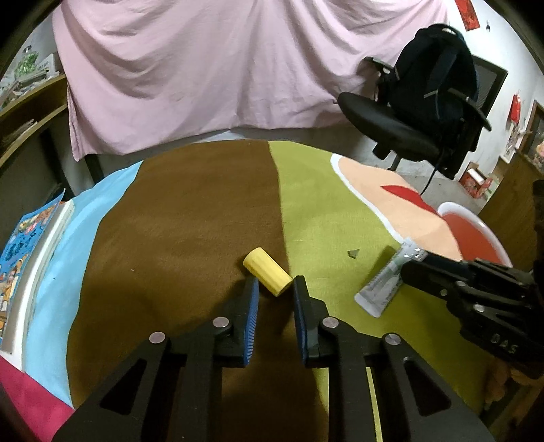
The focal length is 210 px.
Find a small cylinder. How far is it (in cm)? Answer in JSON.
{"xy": [267, 276], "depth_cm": 11.4}
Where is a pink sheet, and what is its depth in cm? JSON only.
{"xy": [217, 67], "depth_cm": 60.7}
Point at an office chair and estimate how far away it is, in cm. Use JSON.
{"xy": [390, 126], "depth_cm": 48.2}
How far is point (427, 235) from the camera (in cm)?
16.4
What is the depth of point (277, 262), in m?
0.129
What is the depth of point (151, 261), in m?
0.113
